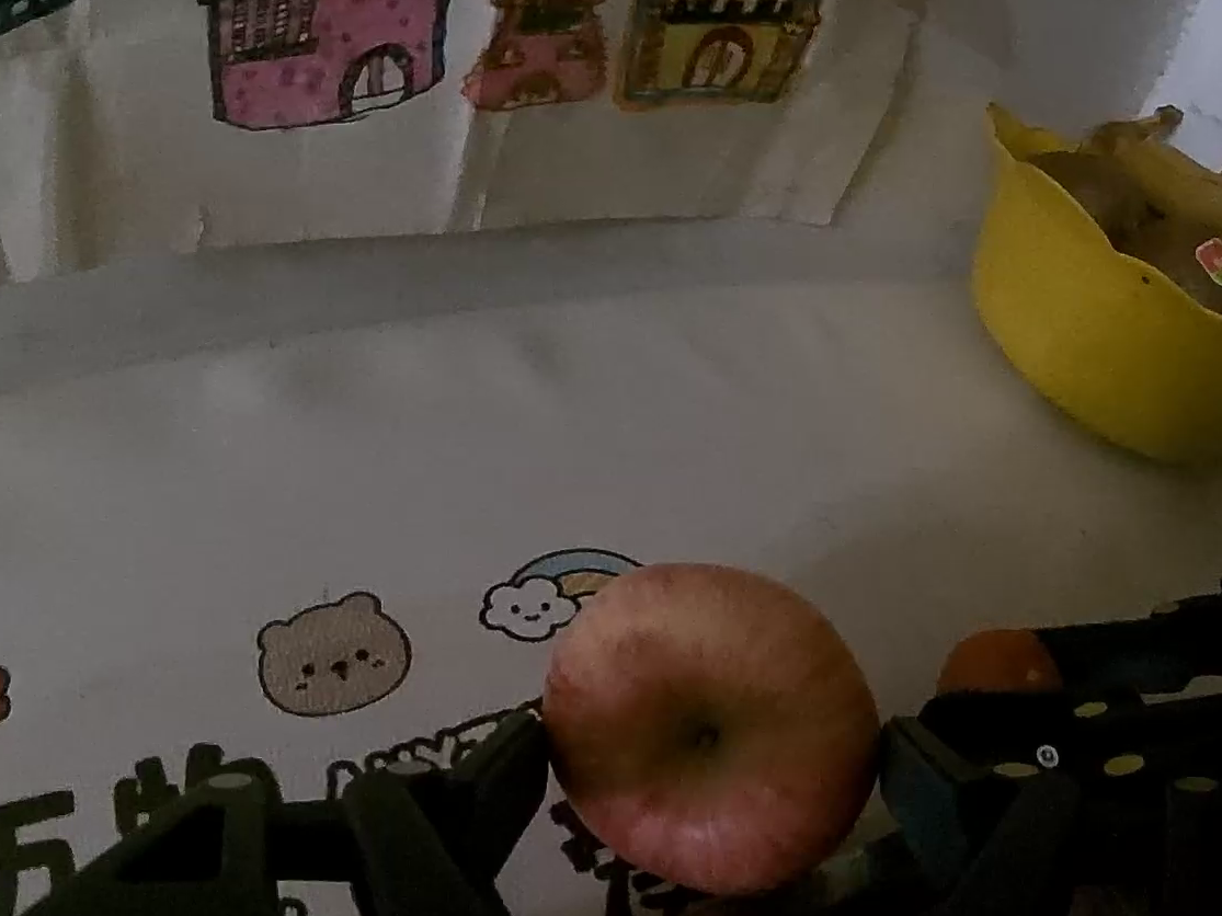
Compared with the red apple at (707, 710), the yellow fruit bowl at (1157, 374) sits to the right in the photo.
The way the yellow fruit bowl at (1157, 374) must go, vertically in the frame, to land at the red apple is down.
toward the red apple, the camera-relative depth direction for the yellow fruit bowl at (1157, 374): closer
